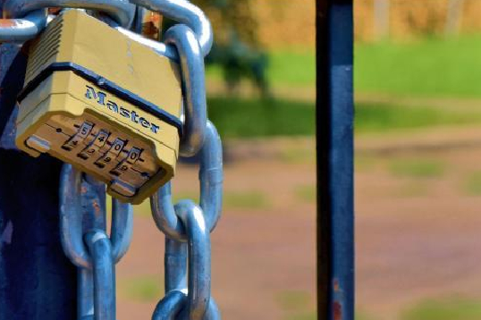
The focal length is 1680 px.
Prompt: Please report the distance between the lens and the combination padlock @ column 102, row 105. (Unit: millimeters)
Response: 545 mm

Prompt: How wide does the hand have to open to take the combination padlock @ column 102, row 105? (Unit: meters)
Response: 0.053 m

